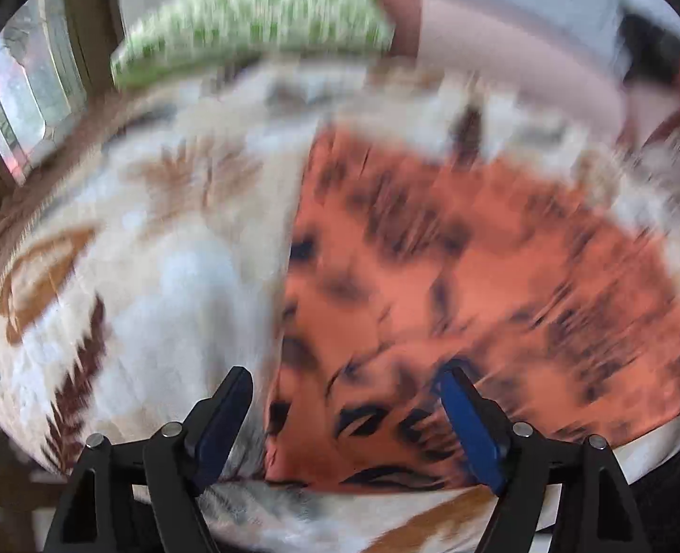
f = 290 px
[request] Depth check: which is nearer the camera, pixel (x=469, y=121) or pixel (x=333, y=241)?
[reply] Pixel (x=333, y=241)
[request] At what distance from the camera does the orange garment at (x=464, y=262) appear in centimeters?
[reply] ~15.8 cm
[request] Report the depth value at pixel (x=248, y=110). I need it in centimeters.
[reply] ~29.0 cm
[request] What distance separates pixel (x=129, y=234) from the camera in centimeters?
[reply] ~17.8 cm
